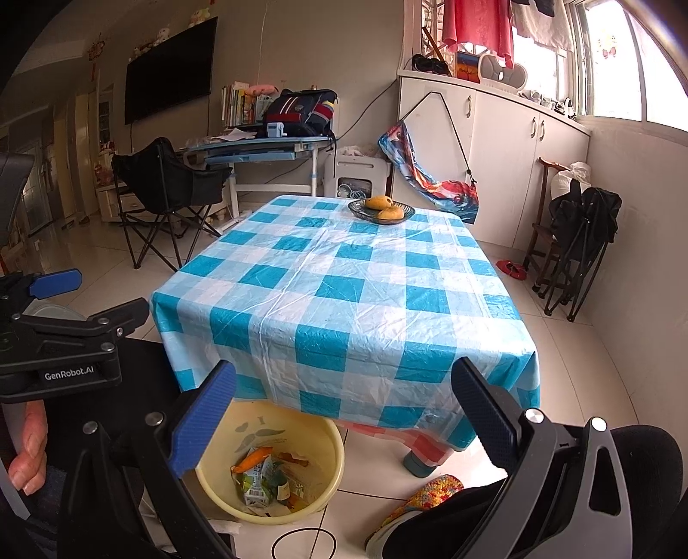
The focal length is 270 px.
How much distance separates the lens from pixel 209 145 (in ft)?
3.72

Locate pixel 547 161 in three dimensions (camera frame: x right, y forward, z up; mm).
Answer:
(1150, 1031, 720)

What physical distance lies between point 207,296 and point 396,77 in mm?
1606

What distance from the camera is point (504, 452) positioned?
59mm

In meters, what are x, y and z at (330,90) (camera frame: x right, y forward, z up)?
(-0.073, 1.113, 1.051)

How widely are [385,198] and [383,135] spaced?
2.700ft

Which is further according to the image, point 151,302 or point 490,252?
point 490,252

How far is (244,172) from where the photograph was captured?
5.456 feet

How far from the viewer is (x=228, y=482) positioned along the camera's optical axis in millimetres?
342

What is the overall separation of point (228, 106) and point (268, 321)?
169.2cm

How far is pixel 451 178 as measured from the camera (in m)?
1.25

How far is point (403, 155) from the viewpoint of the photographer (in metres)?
1.22

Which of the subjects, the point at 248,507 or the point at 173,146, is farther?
the point at 173,146

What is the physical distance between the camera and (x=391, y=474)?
1.569ft

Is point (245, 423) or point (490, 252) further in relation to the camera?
point (490, 252)

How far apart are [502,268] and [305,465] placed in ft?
4.60

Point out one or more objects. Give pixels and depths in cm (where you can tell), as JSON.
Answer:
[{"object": "patterned slipper", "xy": [425, 494], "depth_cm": 37.9}, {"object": "blue-and-white checked cloth", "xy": [344, 293], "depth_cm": 32.8}, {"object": "yellow basin", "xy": [327, 481]}]

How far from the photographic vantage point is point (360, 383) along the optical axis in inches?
11.36
